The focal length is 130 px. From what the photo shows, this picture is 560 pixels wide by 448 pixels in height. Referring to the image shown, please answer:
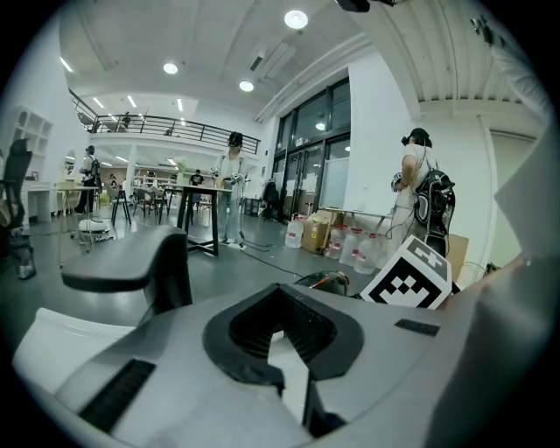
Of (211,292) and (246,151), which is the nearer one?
(211,292)

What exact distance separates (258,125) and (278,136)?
156.9cm

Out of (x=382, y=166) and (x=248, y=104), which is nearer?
(x=382, y=166)

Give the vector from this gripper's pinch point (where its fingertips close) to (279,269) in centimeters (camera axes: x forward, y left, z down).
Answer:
(122.6, -3.0, 49.6)

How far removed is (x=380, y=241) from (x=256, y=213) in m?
4.625

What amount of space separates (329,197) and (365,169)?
113.6cm

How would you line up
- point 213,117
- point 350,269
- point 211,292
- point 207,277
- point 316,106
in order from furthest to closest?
point 213,117 > point 316,106 > point 350,269 > point 207,277 > point 211,292

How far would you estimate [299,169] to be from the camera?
149.89 inches

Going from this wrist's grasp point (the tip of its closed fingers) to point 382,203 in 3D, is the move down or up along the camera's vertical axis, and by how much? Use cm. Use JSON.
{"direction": "up", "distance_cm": 28.7}

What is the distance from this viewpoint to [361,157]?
6.448 ft

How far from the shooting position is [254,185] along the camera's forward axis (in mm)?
5911

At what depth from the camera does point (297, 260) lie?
1.657m

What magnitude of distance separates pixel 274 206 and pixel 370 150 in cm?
339.7

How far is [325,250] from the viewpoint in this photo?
75.89 inches

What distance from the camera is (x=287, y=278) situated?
3.898ft

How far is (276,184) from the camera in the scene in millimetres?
4917

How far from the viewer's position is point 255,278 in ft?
3.617

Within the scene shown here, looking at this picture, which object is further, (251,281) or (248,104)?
(248,104)

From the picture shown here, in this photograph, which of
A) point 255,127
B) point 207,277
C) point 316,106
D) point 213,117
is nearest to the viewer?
point 207,277

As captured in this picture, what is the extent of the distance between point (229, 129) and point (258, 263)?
598.9cm

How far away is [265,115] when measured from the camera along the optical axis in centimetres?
494.5

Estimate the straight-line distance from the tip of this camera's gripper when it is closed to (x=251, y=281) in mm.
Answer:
1082

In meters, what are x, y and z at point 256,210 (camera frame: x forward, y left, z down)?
(5.509, 0.816, -0.344)

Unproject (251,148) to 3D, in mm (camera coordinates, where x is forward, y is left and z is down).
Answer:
(5631, 1137, -3282)

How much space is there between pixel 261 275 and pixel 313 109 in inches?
193.45

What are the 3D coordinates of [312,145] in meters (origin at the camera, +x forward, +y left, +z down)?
(3.382, -1.051, -2.082)

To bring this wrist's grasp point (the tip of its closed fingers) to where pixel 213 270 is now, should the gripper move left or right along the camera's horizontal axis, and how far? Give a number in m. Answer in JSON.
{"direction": "left", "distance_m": 0.578}
